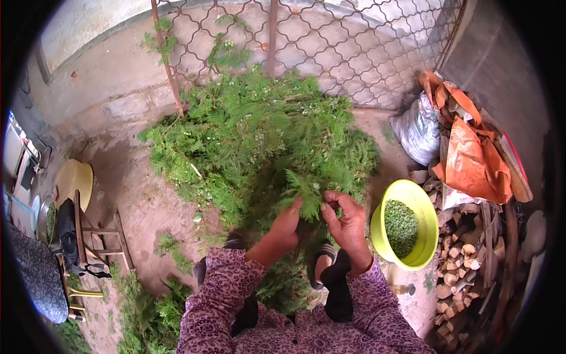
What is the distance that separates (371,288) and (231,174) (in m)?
0.686

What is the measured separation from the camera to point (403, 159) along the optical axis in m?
1.084

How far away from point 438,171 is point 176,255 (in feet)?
4.774

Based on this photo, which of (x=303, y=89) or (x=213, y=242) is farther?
(x=303, y=89)

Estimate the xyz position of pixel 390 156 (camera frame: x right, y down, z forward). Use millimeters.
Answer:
(758, -132, 1071)

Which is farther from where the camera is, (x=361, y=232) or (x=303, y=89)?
(x=303, y=89)

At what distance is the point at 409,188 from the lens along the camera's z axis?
2.537ft

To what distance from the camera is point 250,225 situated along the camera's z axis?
2.449ft

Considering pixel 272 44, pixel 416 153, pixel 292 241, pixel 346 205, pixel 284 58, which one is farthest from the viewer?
pixel 416 153

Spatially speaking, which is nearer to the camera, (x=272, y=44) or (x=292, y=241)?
(x=292, y=241)

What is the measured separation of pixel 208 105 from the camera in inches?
34.29

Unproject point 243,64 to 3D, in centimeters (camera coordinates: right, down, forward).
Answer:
(-18.0, -55.4, 76.8)

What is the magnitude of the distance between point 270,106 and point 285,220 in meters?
0.587

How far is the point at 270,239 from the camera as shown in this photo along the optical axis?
0.319 meters

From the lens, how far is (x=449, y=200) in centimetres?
68.2

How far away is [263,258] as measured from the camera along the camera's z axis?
31.5cm

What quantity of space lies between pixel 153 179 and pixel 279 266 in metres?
0.784

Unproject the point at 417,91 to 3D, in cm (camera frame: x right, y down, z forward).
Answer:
(105.6, -64.4, 97.5)

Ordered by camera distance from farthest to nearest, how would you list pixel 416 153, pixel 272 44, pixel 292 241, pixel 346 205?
1. pixel 416 153
2. pixel 272 44
3. pixel 292 241
4. pixel 346 205

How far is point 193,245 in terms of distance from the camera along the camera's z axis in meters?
0.698

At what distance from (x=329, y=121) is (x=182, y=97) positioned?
2.533 ft

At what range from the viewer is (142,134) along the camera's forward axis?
890mm

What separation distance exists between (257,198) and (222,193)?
156mm
